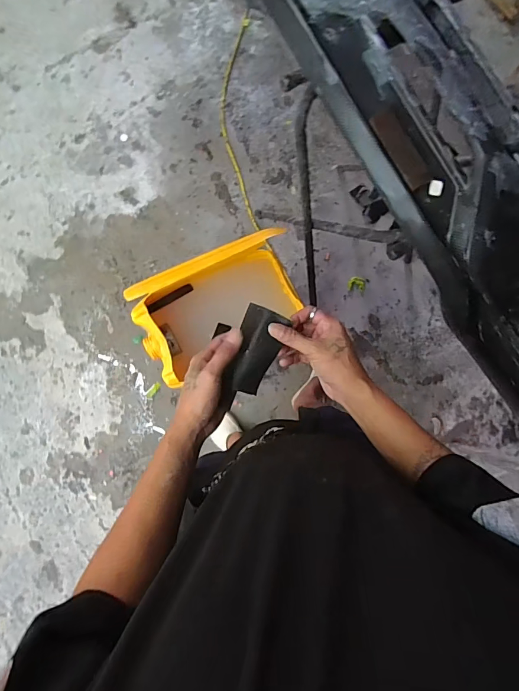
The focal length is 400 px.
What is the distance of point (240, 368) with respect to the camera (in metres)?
0.518

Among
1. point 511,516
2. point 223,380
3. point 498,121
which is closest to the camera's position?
point 511,516

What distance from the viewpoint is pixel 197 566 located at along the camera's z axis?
298mm

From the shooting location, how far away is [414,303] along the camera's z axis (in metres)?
1.571

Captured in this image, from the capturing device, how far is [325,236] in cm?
153.6

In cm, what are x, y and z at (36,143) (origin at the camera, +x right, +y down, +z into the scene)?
(-85.4, -77.5, 151.4)

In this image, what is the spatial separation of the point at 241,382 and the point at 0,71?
1795 millimetres

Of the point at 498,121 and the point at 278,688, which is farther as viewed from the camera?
the point at 498,121

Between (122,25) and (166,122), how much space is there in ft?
1.466

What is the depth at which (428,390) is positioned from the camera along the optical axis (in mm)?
1518

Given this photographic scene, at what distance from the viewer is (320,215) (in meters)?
1.618

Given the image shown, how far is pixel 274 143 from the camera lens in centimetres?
158.5

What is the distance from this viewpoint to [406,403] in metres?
1.517

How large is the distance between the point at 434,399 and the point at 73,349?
137.7cm

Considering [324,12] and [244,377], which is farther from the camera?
[324,12]

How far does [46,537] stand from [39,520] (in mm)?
68

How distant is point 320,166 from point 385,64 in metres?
0.914

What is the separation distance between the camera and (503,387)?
0.839 meters

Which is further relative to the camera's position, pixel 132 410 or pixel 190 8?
pixel 190 8

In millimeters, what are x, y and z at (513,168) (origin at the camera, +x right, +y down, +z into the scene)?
(460, -320, 714)

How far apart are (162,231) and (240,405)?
0.732 meters

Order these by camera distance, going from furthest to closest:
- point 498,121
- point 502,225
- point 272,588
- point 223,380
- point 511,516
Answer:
point 498,121
point 502,225
point 223,380
point 511,516
point 272,588

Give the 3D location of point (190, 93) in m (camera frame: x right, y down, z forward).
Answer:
(-0.279, -1.014, 1.590)
